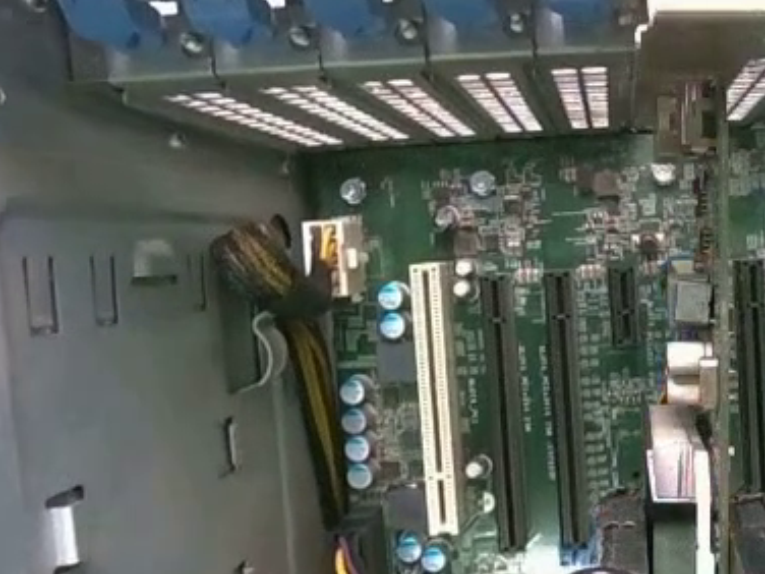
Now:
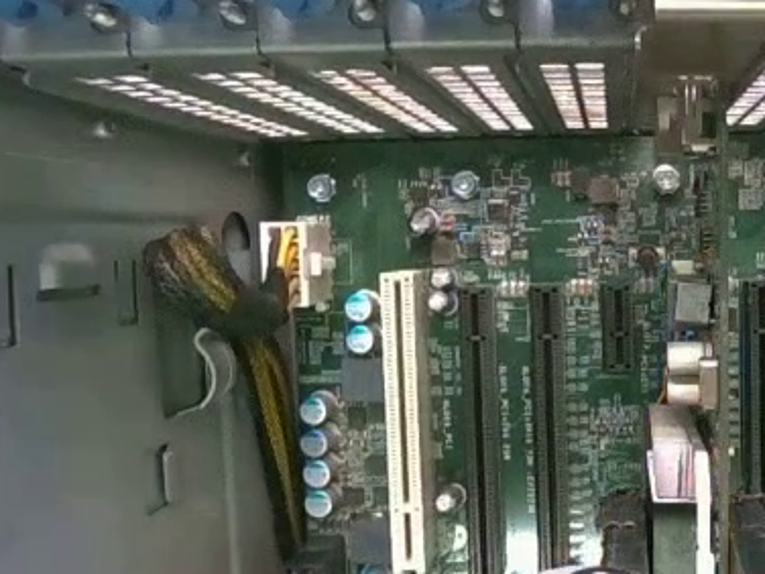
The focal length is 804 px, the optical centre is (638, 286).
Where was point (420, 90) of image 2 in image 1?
[448, 97]
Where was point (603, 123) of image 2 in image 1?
[604, 122]
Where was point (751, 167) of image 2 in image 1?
[739, 158]
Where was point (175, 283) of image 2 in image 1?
[241, 272]
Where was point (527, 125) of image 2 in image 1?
[538, 126]
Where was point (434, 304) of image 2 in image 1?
[458, 291]
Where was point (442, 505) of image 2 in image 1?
[471, 473]
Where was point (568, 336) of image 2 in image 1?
[580, 317]
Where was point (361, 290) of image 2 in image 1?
[391, 281]
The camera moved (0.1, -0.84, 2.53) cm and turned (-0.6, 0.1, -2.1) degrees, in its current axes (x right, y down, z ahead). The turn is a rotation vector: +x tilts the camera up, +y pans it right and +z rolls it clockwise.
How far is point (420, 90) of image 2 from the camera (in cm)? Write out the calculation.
In image 1: (448, 97)
Lens distortion: small
With the camera's turn undone = (448, 97) rotated by (0.6, -0.1, 2.1) degrees = (453, 81)
Shift in x = 453 - 420 = 33 px
Pixels from centre = 453 - 638 = -185 px
Depth = (focal length × move right - pixels from centre × move ahead) / shift = (804 × 0.1 - (-185) × 2.53) / 33 = (80.4 - (-468.05)) / 33 = 548.45 / 33 = 16.6 cm
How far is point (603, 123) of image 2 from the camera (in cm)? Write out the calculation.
In image 1: (604, 122)
Lens distortion: small
With the camera's turn undone = (604, 122) rotated by (0.6, -0.1, 2.1) degrees = (609, 112)
Shift in y = 112 - 123 = -11 px
Pixels from centre = 112 - 286 = -174 px
Depth = (focal length × move down - pixels from centre × move ahead) / shift = (804 × (-0.84) - (-174) × 2.53) / (-11) = (-675.36 - (-440.22)) / (-11) = -235.14 / (-11) = 21.4 cm
